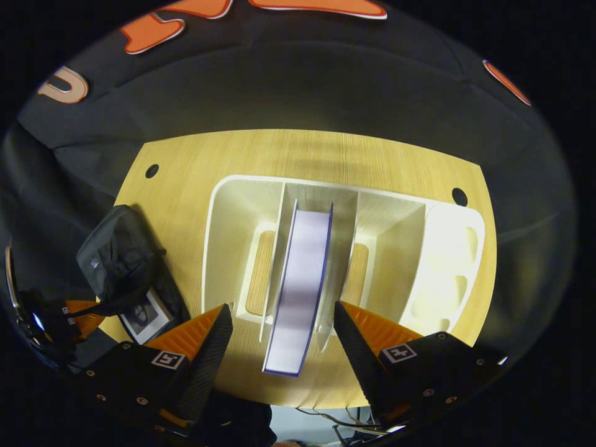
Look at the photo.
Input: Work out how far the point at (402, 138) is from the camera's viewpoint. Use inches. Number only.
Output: 15.3
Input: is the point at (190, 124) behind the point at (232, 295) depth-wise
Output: Yes
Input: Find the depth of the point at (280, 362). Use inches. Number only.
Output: 4.5
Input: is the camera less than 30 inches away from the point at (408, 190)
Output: Yes
